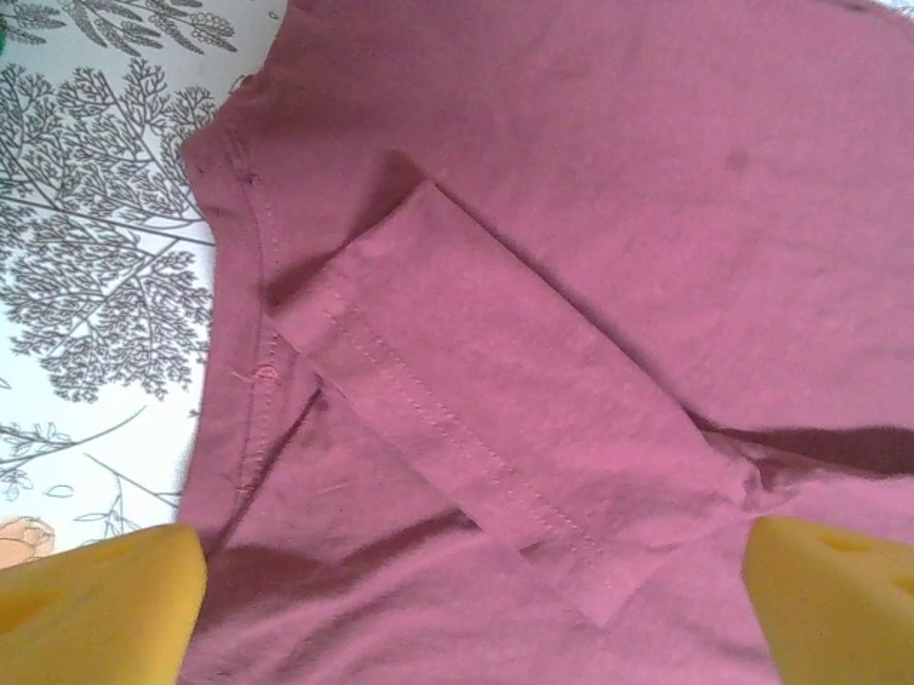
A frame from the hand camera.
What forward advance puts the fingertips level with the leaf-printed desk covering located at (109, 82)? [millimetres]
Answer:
120
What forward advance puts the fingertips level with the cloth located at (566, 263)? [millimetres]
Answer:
137
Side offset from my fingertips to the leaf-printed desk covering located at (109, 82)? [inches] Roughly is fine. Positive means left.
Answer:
+4
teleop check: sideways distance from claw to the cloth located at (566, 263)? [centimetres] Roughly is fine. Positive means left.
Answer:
-4
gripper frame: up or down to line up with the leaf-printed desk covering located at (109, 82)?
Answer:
up
